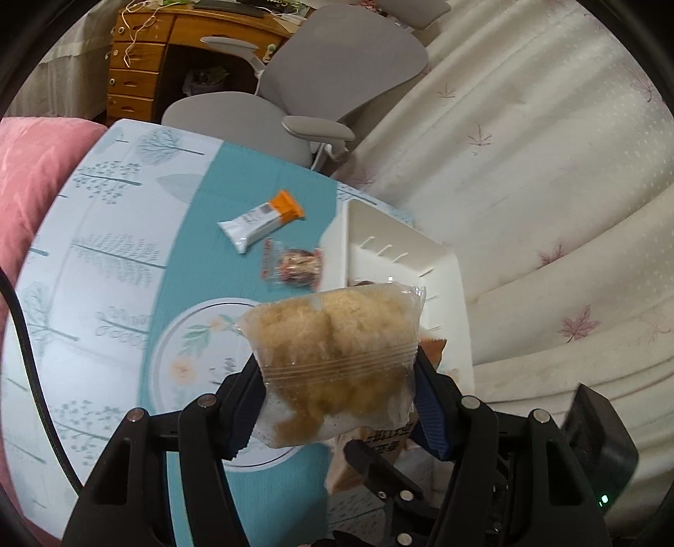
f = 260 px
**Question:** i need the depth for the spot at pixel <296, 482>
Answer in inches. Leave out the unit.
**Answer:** 9.5

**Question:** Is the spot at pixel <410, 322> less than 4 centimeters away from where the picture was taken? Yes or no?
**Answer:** no

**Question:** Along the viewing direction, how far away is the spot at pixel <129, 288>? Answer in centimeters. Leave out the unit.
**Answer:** 22.8

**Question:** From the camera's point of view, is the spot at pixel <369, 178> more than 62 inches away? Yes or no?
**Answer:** no

